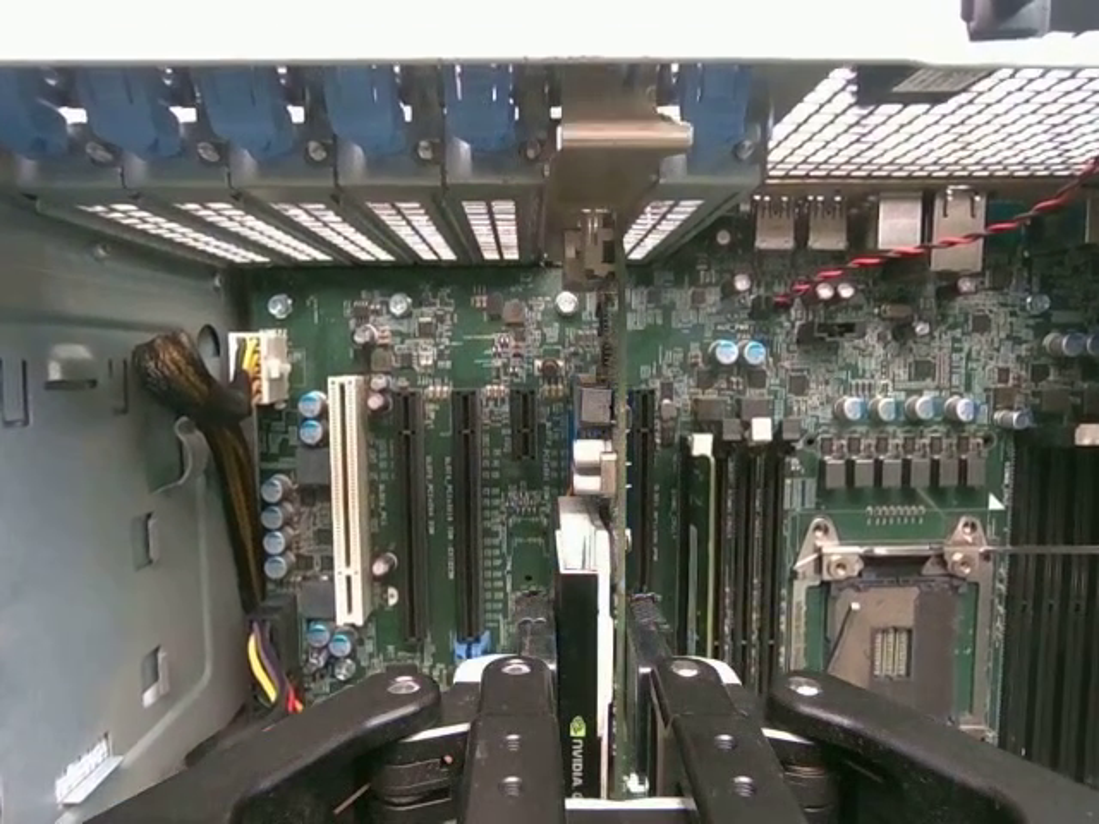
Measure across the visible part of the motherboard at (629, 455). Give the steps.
Actual span ≈ 27.6 cm
Edge pixels: (257, 437), (1012, 475)
Span in the image = sqrt((1012 - 257)^2 + (475 - 437)^2) = 756 px
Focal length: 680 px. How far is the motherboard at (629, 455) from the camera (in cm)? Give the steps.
Depth = focal length * actual span / span in the image = 680 * 27.6 / 756 = 24.8 cm
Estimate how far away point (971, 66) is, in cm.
9.1
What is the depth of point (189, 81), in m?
0.123
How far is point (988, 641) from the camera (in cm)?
25.3
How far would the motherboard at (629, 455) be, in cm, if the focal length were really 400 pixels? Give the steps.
Depth = focal length * actual span / span in the image = 400 * 27.6 / 756 = 14.6 cm
